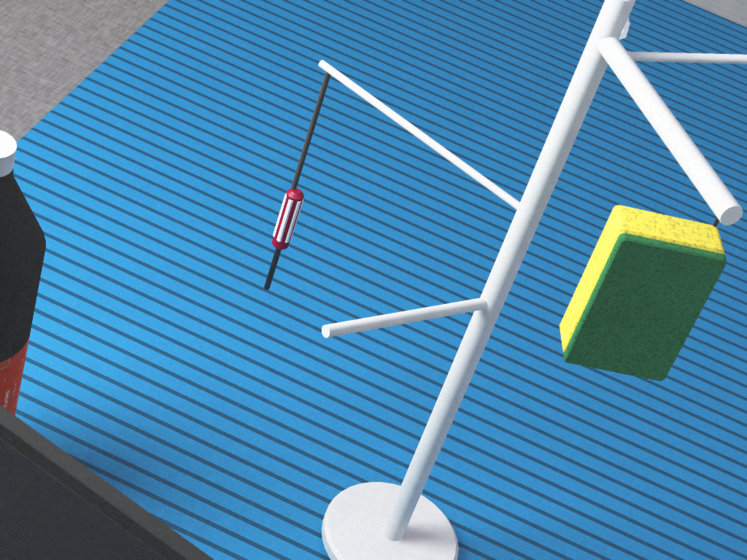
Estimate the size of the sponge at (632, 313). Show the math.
Physical span ≈ 9.6 cm
Opposite edges: (607, 370), (677, 218)
Span in pixels = sqrt((677 - 607)^2 + (370 - 218)^2) = 167 px
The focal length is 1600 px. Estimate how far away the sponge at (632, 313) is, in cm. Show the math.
Distance from the camera = focal length * physical span / span in pixels = 1600 * 9.6 / 167 = 92.0 cm
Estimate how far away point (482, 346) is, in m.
1.117
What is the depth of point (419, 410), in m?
1.388
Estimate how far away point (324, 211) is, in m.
1.565
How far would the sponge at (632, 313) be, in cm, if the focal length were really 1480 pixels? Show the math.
Distance from the camera = focal length * physical span / span in pixels = 1480 * 9.6 / 167 = 85.1 cm
